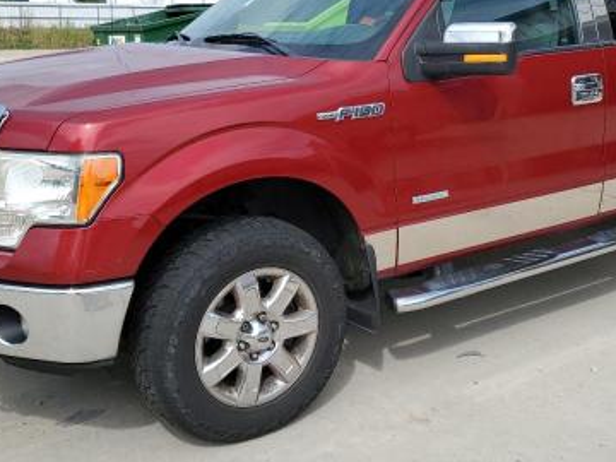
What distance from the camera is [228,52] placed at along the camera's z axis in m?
3.75

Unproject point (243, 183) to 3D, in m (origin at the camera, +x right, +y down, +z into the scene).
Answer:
(-0.24, -0.18, 3.31)

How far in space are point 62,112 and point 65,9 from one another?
3891 cm

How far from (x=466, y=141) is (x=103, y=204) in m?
1.57

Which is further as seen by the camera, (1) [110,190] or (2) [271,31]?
(2) [271,31]

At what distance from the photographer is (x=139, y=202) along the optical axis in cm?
295

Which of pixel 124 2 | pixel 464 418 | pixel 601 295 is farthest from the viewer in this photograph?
pixel 124 2

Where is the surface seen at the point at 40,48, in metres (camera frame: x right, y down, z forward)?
(-7.20, -4.93, 24.20)

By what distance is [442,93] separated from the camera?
359 cm

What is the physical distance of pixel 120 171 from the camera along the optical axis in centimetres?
292

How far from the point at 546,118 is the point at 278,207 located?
4.33 ft

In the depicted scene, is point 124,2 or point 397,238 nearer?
point 397,238

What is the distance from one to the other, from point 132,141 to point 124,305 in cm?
55

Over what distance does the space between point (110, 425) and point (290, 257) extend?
3.30 feet

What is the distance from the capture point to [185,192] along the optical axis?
9.91 feet

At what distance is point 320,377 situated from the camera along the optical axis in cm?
348

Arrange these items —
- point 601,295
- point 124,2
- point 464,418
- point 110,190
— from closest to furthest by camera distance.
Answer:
1. point 110,190
2. point 464,418
3. point 601,295
4. point 124,2

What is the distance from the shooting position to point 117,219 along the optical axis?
2.93 m

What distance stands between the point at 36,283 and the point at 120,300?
268 millimetres

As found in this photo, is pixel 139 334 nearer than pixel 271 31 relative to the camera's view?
Yes

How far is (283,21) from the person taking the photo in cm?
400

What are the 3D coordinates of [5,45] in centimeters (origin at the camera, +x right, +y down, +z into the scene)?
(-861, -532, 2572)

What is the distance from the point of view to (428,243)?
147 inches
